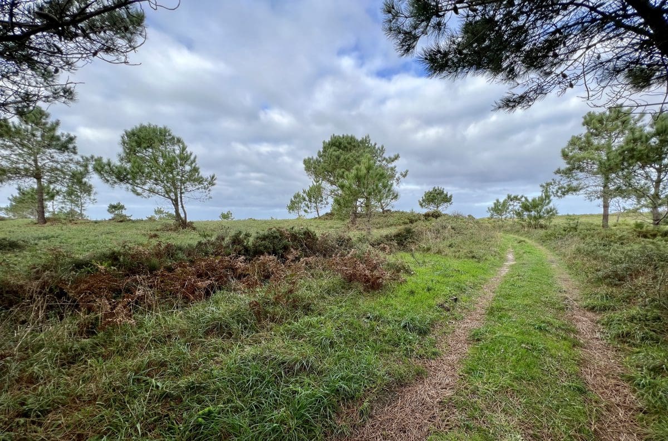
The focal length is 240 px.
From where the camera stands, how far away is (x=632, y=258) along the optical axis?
6.66 m

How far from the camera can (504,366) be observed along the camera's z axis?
9.91ft

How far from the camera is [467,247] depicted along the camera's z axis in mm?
12133

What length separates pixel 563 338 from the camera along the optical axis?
147 inches

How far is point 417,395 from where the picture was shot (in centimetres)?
267

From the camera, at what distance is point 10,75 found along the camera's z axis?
157 inches

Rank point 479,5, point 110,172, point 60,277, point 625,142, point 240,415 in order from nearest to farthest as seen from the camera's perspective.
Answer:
point 240,415 < point 479,5 < point 60,277 < point 625,142 < point 110,172

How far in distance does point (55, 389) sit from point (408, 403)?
3539mm

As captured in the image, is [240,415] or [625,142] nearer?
[240,415]

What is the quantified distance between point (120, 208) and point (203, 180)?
1406 centimetres

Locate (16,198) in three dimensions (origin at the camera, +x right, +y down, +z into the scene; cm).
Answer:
(-3317, -233, 2480)

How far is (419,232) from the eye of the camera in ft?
49.8

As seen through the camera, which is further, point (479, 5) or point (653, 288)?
point (653, 288)

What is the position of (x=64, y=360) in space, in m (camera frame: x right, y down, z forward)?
(-3.11, 1.61, 2.74)

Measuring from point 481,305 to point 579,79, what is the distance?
14.4 ft

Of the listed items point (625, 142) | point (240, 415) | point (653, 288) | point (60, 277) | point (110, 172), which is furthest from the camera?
point (110, 172)

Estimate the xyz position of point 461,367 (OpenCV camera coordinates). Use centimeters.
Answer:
(167, 193, 312)

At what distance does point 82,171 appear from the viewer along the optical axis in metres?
16.5

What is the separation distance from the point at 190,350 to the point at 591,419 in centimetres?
440

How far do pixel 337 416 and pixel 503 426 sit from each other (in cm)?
155

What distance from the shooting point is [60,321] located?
11.1 feet

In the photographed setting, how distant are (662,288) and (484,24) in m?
5.98

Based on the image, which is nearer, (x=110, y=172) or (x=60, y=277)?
(x=60, y=277)
